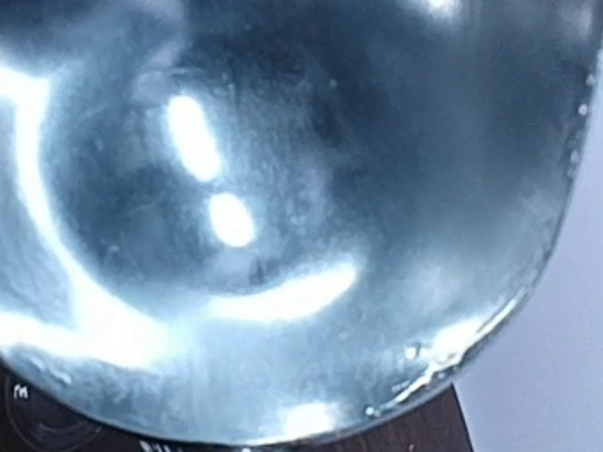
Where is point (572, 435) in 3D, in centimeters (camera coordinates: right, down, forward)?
(33.3, 25.1, 65.2)

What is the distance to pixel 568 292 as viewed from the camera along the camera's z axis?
0.591 metres

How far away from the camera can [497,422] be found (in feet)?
2.276

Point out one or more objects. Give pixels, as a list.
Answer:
- shiny metal scoop [221,112]

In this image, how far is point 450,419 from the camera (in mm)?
648

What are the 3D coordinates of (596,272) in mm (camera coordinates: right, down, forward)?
(305, 47, 569)

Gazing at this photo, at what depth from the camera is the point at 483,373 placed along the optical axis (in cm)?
67.7

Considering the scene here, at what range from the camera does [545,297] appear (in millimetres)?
606

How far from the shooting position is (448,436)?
0.638 meters

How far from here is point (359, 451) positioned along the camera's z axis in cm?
48.6

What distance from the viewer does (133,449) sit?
0.306 m
